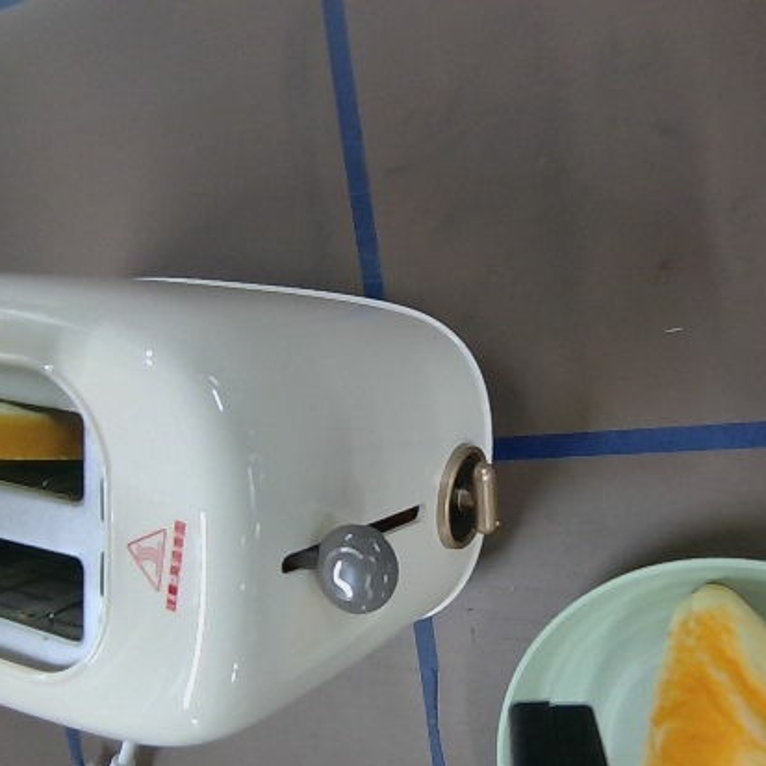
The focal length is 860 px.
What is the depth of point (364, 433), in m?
0.267
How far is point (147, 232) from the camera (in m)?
0.427
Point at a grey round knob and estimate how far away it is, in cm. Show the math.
Location: (358, 561)
Edges: (357, 525), (357, 612)
Span in pixels = 612 - 525 = 87 px
Real span ≈ 2.4 cm
Distance from the camera = focal length * real span / span in pixels = 860 * 2.4 / 87 = 23.7 cm
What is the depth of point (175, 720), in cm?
25.1
